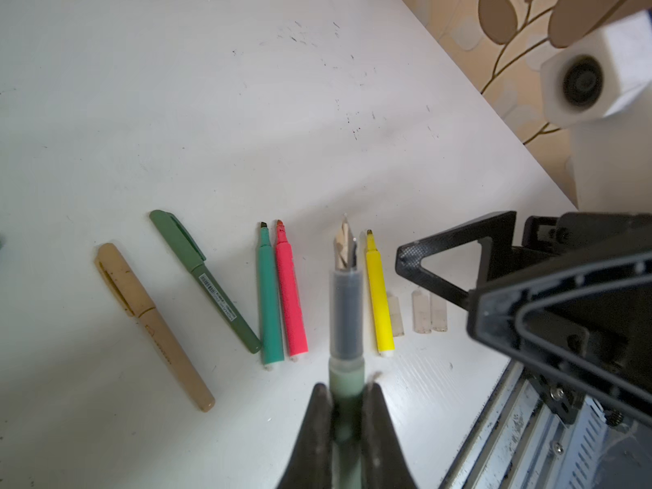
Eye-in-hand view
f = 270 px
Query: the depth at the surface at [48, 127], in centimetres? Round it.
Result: Around 25 centimetres.
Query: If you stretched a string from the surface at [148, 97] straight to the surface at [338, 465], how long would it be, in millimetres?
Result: Around 335 millimetres.
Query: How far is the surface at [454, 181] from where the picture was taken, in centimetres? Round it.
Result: Around 38 centimetres.
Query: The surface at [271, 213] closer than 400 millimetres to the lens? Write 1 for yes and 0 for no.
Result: 1
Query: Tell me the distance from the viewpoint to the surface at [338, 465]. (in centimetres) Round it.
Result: Around 8 centimetres.
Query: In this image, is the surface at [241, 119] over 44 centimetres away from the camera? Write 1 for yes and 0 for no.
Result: 0
